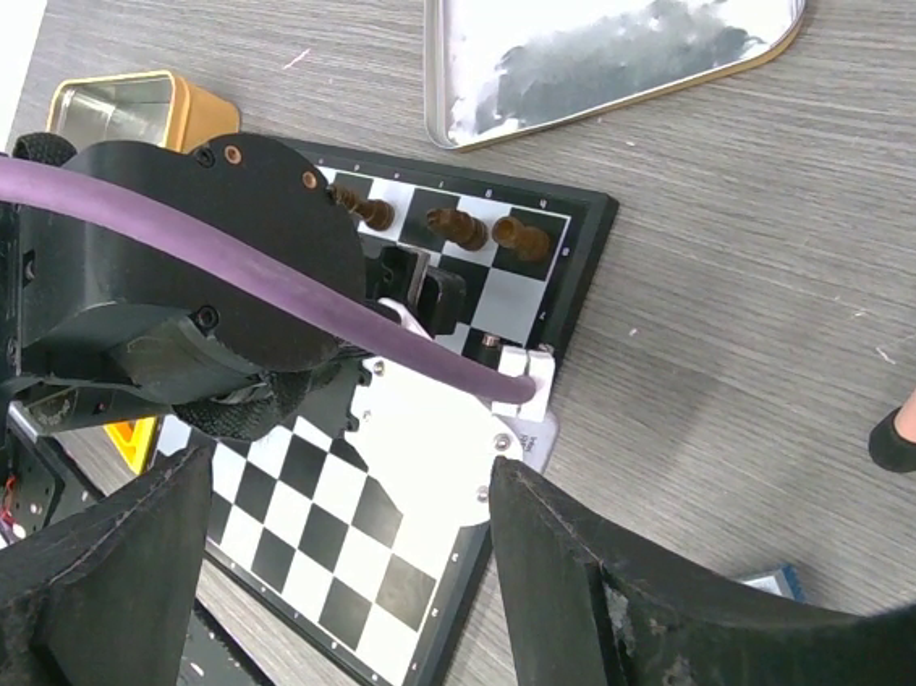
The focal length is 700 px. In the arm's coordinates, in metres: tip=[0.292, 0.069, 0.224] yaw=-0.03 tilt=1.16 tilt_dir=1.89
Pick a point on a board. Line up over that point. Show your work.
Board: at (363, 573)
Spot straight below the gripper: (642, 485)
Gap right in the image ≈ -0.151 m
Gap up in the image ≈ -0.049 m
Image right, in the arm's axes = (cos(yaw), sin(yaw)) = (cos(-0.03), sin(-0.03)) = (1.000, -0.030)
Image up, in the arm's axes = (-sin(yaw), cos(yaw)) = (0.030, 1.000)
Move = gap right · image right + gap up · image up = -0.151 · (1.000, -0.030) + (-0.049) · (0.030, 1.000) = (-0.152, -0.044) m
New position = tip + move = (0.292, 0.069) + (-0.152, -0.044) = (0.140, 0.025) m
Distance to move = √((-0.152)² + (-0.044)²) = 0.158 m
Lined up to begin with (within 0.02 m)? 0.158 ≥ 0.02, so no
